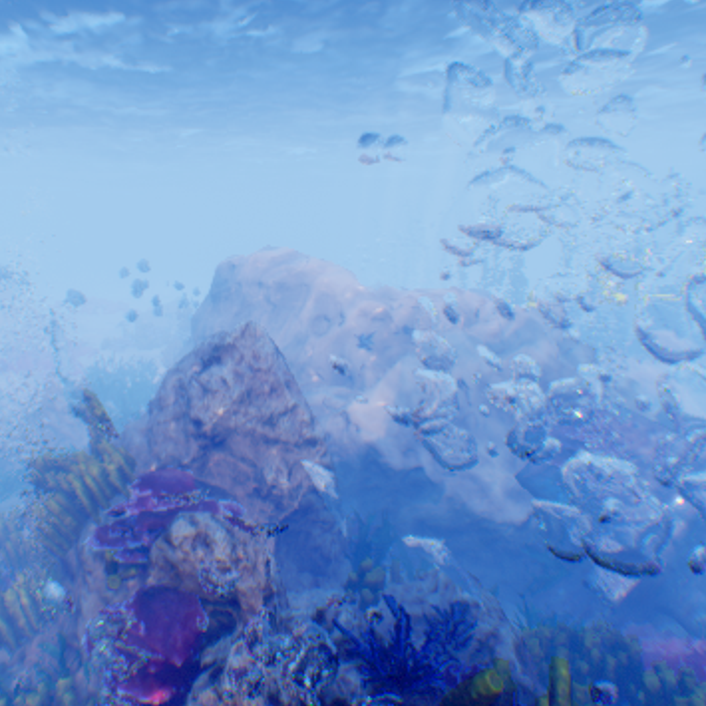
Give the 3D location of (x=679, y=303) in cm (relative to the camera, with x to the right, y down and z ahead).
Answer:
(1441, -260, 3125)

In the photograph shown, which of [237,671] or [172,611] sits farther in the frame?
[172,611]

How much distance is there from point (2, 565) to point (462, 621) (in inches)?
313

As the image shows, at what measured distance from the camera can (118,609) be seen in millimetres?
5796

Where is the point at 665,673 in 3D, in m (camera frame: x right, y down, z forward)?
(3.29, 3.36, 8.25)

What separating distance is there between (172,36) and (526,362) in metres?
14.7

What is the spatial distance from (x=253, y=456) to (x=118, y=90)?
74.9ft

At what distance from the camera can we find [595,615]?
40.3 feet

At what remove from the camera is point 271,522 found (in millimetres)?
9999

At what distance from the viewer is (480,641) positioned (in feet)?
22.1

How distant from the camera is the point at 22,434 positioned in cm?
1825

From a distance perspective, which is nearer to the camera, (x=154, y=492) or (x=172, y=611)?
(x=172, y=611)

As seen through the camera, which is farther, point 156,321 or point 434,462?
point 156,321

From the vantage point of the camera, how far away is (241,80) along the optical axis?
25.6 meters

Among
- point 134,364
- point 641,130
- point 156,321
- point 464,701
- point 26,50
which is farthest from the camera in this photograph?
point 641,130

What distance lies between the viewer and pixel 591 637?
351 inches

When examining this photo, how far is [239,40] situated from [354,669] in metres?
20.1

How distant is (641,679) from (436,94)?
1113 inches

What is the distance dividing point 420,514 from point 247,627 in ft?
29.2

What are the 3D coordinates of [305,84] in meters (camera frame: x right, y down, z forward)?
(-2.17, -12.13, 27.09)

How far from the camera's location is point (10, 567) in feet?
34.7

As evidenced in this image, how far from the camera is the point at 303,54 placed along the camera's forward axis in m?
22.2

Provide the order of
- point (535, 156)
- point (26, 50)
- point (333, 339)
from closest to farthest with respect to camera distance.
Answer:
point (333, 339)
point (26, 50)
point (535, 156)
